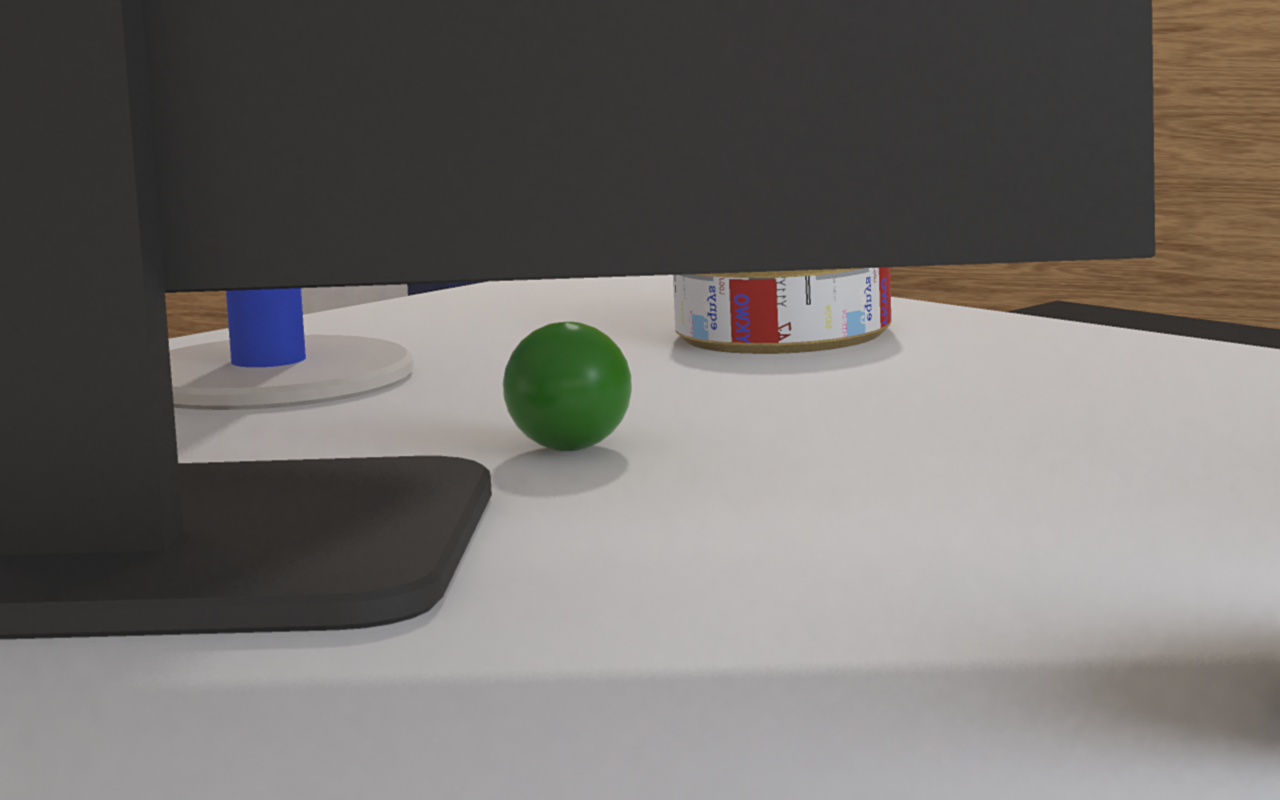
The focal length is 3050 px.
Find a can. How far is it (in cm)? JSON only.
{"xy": [782, 309], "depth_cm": 115.6}
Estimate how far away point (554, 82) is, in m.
0.856
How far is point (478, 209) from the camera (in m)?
0.865
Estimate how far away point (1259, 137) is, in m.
3.701
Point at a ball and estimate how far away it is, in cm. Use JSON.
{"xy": [567, 386], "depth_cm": 98.9}
